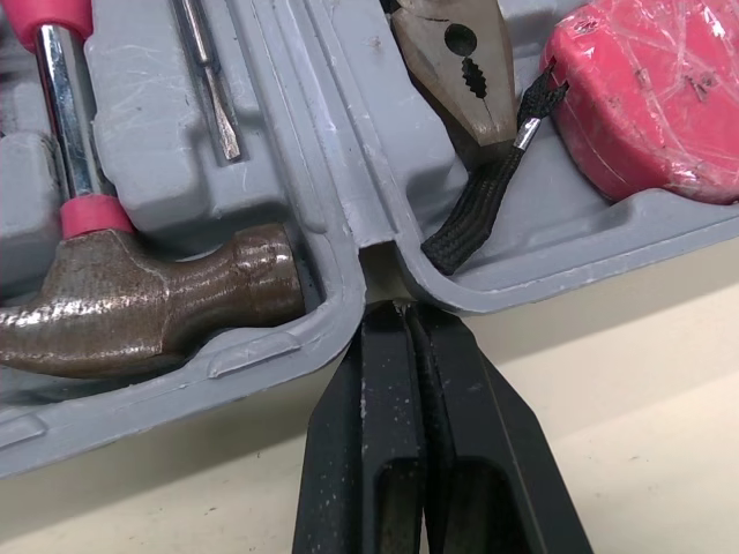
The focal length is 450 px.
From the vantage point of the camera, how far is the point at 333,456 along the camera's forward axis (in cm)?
6.0

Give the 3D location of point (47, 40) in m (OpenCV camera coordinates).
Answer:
(-0.070, -0.053, 0.098)

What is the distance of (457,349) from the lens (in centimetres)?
7.6

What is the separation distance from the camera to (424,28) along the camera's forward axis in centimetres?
10.4

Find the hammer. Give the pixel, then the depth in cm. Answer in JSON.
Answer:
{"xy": [151, 300], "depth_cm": 8.1}

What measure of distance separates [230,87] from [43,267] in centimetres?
5.4

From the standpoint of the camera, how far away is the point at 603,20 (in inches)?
4.04

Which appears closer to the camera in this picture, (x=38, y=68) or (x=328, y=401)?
(x=328, y=401)

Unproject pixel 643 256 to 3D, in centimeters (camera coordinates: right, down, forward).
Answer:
(5.6, -0.5, 9.1)

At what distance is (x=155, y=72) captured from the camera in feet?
0.32

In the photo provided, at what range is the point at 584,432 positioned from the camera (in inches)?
3.94

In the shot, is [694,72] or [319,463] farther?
[694,72]

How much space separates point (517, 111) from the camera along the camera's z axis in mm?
109

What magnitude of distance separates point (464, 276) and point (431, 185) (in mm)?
23

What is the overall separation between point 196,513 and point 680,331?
116 mm

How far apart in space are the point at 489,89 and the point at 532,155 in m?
0.02

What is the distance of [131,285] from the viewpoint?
0.08 metres
